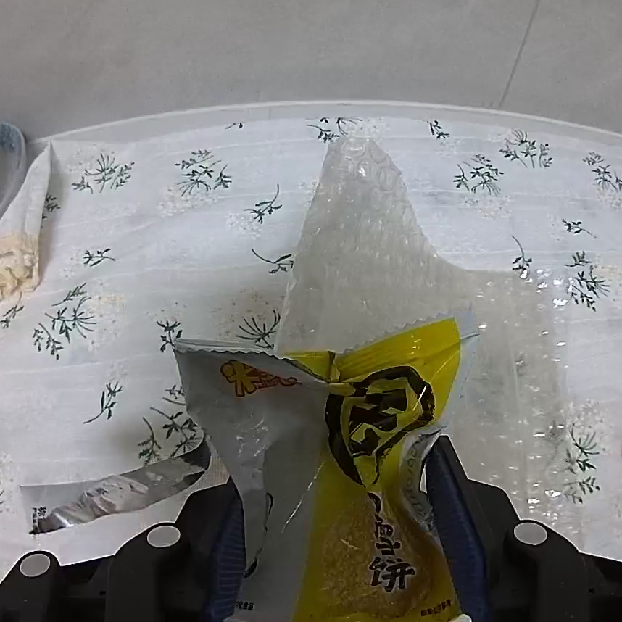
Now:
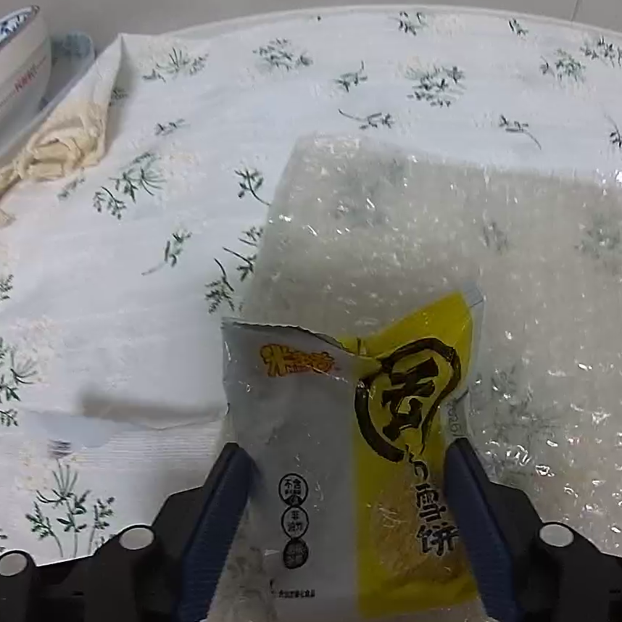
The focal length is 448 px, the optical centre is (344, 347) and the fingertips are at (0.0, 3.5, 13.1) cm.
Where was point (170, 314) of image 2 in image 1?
[112, 466]
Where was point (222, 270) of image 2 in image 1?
[150, 428]
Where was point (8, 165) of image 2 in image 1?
out of view
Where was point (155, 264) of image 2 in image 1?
[94, 415]
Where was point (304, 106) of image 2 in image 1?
[220, 242]
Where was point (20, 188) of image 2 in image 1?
out of view
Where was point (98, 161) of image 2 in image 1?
[35, 288]
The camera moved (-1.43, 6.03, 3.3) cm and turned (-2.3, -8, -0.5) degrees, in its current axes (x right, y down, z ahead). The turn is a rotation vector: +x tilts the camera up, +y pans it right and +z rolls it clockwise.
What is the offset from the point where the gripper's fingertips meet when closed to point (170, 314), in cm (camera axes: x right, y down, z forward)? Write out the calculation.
Match in image 1: (112, 466)
Lens distortion: too large to triangulate
Depth ≈ 17.0 cm
Right of the camera ≈ -7.0 cm
Down from the camera ≈ -1.3 cm
Offset = (right, down, depth) − fingertips = (-7.0, -1.3, 17.0) − (0.0, 3.5, 13.1) = (-7.0, -4.8, 3.9) cm
Between the fingers? no
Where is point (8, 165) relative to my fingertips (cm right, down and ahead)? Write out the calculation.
Match in image 1: out of view, so can't triangulate
Depth ≈ 18.8 cm
Right of the camera ≈ -19.4 cm
Down from the camera ≈ -10.5 cm
Offset = (right, down, depth) − fingertips = (-19.4, -10.5, 18.8) − (0.0, 3.5, 13.1) = (-19.4, -14.0, 5.7) cm
Between the fingers? no
